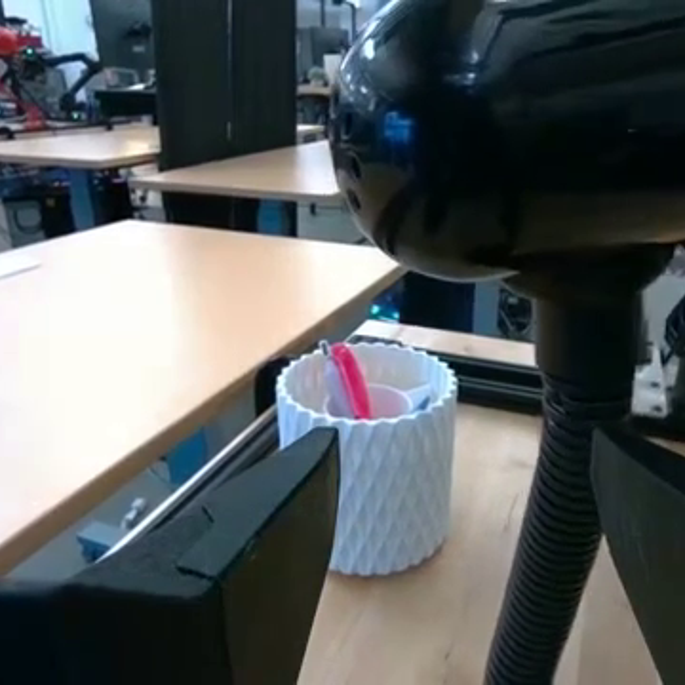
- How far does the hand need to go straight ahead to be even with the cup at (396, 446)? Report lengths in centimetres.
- 21.8 centimeters
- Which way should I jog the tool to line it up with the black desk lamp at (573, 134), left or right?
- Right
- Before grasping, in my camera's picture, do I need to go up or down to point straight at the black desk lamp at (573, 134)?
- Up
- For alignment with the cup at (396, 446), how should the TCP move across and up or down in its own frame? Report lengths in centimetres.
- 2.4 centimeters left, 12.0 centimeters down
